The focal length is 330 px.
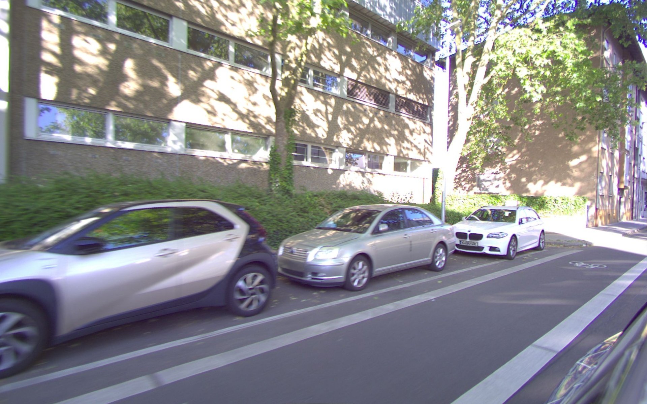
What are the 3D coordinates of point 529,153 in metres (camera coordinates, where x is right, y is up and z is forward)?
(14.80, 3.02, 23.53)

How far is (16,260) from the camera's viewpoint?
2967 millimetres

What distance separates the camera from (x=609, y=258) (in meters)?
9.68

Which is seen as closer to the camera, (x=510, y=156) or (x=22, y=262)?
(x=22, y=262)

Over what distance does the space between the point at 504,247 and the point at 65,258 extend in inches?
372

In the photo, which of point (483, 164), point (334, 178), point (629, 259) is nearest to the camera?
point (629, 259)

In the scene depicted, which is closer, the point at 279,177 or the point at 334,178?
the point at 279,177

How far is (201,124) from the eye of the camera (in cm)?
1320

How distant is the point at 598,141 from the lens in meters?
20.6

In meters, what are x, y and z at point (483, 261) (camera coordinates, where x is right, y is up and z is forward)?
(4.44, -1.64, 9.03)

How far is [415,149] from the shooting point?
22501 mm

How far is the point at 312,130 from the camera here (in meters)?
16.8

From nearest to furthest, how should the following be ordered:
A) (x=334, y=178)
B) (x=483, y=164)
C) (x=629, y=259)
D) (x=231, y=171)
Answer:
1. (x=629, y=259)
2. (x=231, y=171)
3. (x=334, y=178)
4. (x=483, y=164)

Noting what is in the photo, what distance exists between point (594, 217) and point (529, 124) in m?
7.21

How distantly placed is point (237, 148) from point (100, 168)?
756 cm

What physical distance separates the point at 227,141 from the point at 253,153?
1.84m

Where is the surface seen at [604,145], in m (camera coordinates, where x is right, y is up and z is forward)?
(17.86, 3.16, 20.91)

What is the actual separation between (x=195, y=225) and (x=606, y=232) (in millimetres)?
20024

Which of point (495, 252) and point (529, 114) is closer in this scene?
point (495, 252)

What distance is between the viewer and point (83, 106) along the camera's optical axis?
10821 mm

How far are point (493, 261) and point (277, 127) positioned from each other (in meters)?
7.88

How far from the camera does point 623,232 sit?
1729 centimetres

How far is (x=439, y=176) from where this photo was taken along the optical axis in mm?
17601
